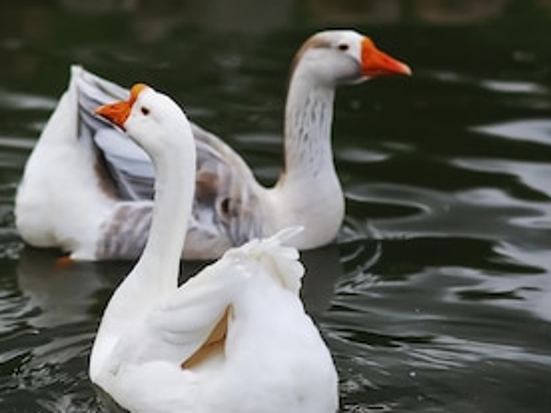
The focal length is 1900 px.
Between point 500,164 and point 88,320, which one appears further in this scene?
point 500,164

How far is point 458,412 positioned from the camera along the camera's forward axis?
20.1ft

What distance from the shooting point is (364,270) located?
764 centimetres

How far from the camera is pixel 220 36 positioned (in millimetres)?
11431

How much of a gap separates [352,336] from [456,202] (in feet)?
5.75

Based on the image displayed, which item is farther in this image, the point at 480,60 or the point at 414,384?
the point at 480,60

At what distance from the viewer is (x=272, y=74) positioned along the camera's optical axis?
1051 cm

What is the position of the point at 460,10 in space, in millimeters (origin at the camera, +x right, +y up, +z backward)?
(1183, 1255, -12341)

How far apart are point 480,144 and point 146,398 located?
378 cm

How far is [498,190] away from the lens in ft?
28.2

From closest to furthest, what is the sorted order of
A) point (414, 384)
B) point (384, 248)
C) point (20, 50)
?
point (414, 384), point (384, 248), point (20, 50)

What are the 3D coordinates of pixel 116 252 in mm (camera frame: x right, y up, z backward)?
(-640, -185, -7657)

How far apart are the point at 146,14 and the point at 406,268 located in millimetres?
4825

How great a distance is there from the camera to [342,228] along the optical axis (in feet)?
26.9

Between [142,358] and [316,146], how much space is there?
216 centimetres

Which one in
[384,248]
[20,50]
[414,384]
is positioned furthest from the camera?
[20,50]

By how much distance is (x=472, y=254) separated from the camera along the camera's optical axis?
774 cm

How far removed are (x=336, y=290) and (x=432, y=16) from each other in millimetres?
5031

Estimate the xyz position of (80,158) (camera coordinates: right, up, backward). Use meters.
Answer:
(-0.79, 0.20, -7.71)

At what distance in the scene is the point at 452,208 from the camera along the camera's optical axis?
8.35 meters

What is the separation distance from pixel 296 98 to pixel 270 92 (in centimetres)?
213

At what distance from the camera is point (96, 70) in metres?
10.5

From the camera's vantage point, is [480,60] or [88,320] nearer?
[88,320]
